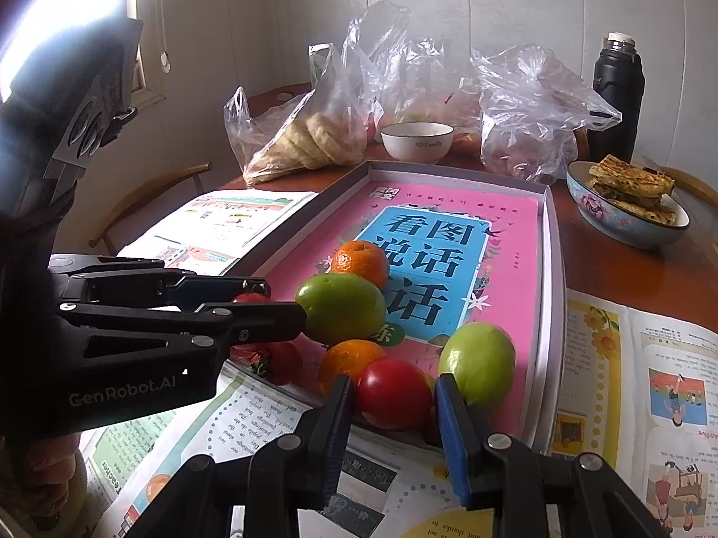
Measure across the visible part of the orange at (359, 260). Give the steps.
Real size: about 3.9 cm
Endpoints: (335, 252), (389, 270)
Apparent size = sqrt((389 - 335)^2 + (270 - 252)^2) = 57 px
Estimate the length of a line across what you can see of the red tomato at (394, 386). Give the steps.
Real size: about 2.7 cm
Endpoints: (394, 358), (394, 430)
Apparent size = 430 - 358 = 72 px
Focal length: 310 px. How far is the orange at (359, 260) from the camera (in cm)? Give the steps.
Depth = focal length * real size / apparent size = 310 * 3.9 / 57 = 21.2 cm
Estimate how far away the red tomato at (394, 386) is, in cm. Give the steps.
Depth = focal length * real size / apparent size = 310 * 2.7 / 72 = 11.6 cm
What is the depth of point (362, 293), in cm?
17.3
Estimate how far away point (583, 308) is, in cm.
21.7
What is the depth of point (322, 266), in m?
0.25
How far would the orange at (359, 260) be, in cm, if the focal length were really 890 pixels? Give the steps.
Depth = focal length * real size / apparent size = 890 * 3.9 / 57 = 60.9 cm
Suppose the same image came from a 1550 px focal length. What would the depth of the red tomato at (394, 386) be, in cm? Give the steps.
Depth = focal length * real size / apparent size = 1550 * 2.7 / 72 = 58.1 cm
